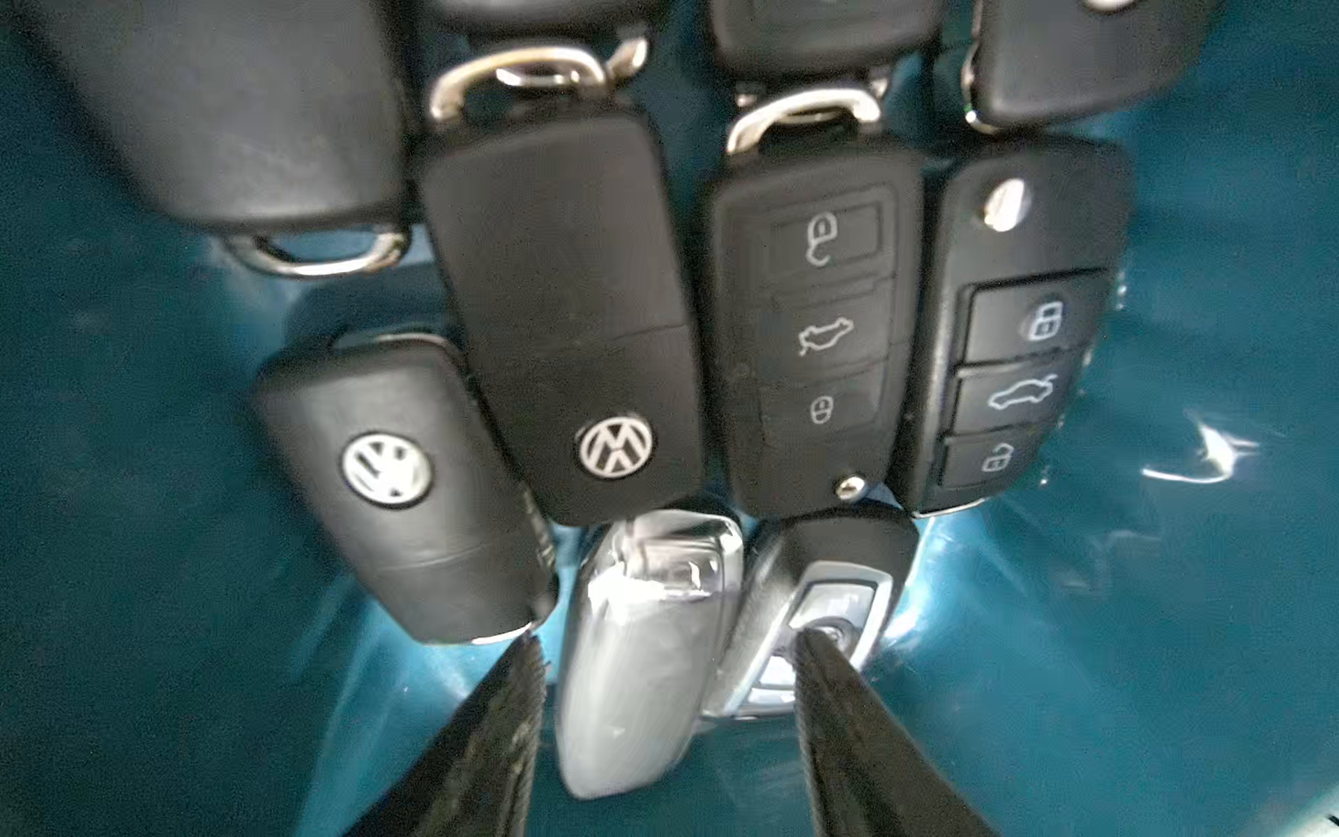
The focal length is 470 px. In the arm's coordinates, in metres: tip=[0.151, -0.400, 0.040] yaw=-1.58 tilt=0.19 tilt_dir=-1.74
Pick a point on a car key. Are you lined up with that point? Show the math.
Car key: at (646, 653)
Spot straight below the gripper: (668, 666)
Gap right in the picture ≈ -0.005 m
Gap up in the picture ≈ 0.006 m
Picture right, in the arm's axes = (cos(yaw), sin(yaw)) = (cos(-1.58), sin(-1.58)) = (-0.009, -1.000)
Picture up, in the arm's axes = (-sin(yaw), cos(yaw)) = (1.000, -0.009)
Move = gap right × picture right + gap up × picture up = -0.005 × (-0.009, -1.000) + 0.006 × (1.000, -0.009) = (0.006, 0.005) m
New position = tip + move = (0.151, -0.400) + (0.006, 0.005) = (0.157, -0.395) m
Length of the move = √(0.006² + 0.005²) = 0.008 m
Lined up (within 0.02 m)? 0.008 < 0.02, so yes
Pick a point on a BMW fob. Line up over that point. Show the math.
BMW fob: at (818, 601)
Spot straight below the gripper: (668, 666)
Gap right in the picture ≈ 0.032 m
Gap up in the picture ≈ 0.009 m
Picture right, in the arm's axes = (cos(yaw), sin(yaw)) = (cos(-1.58), sin(-1.58)) = (-0.009, -1.000)
Picture up, in the arm's axes = (-sin(yaw), cos(yaw)) = (1.000, -0.009)
Move = gap right × picture right + gap up × picture up = 0.032 × (-0.009, -1.000) + 0.009 × (1.000, -0.009) = (0.009, -0.032) m
New position = tip + move = (0.151, -0.400) + (0.009, -0.032) = (0.160, -0.432) m
Length of the move = √(0.009² + (-0.032)²) = 0.033 m
Lined up before moving (within 0.02 m)? 0.033 ≥ 0.02, so no
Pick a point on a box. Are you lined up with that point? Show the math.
Box: at (1194, 361)
Spot straight below the gripper: (668, 666)
Gap right in the picture ≈ 0.080 m
Gap up in the picture ≈ 0.061 m
Picture right, in the arm's axes = (cos(yaw), sin(yaw)) = (cos(-1.58), sin(-1.58)) = (-0.009, -1.000)
Picture up, in the arm's axes = (-sin(yaw), cos(yaw)) = (1.000, -0.009)
Move = gap right × picture right + gap up × picture up = 0.080 × (-0.009, -1.000) + 0.061 × (1.000, -0.009) = (0.060, -0.081) m
New position = tip + move = (0.151, -0.400) + (0.060, -0.081) = (0.211, -0.481) m
Length of the move = √(0.060² + (-0.081)²) = 0.101 m
Lined up (within 0.02 m)? 0.101 ≥ 0.02, so no
